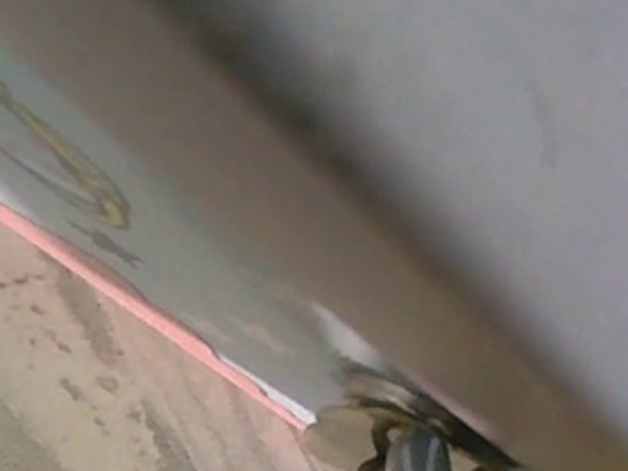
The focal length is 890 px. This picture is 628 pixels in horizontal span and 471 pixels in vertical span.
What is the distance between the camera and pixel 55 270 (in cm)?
9.6

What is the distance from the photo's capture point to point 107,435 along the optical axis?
101mm

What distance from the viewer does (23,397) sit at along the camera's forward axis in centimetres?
9.5

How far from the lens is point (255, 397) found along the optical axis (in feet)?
0.367

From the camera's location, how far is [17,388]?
9.4 centimetres

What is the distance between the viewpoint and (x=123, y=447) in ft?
0.334

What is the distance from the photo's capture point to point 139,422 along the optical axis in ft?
0.337

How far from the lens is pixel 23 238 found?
0.306ft
